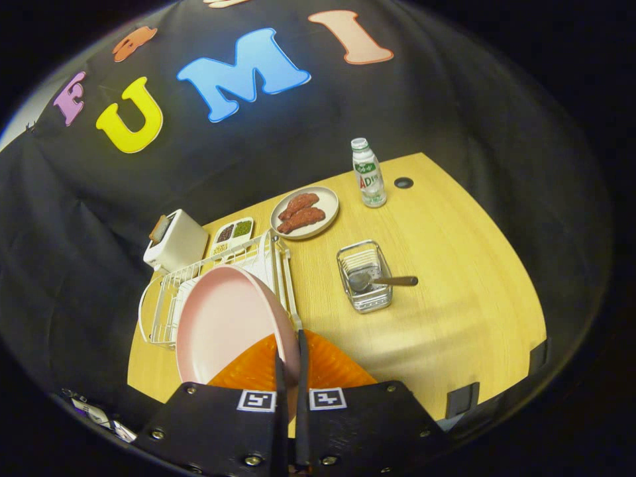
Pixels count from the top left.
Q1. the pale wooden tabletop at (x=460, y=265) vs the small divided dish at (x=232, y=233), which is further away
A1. The small divided dish

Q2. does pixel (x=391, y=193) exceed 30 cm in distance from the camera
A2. Yes

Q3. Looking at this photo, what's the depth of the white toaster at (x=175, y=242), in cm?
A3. Around 55.5 cm

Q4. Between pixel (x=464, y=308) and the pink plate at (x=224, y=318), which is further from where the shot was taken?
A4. Pixel (x=464, y=308)

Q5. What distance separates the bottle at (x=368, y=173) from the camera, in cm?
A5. Around 46.7 cm

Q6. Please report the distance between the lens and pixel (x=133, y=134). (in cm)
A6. Around 47.3 cm

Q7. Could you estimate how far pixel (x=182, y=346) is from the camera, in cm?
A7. Around 19.6 cm

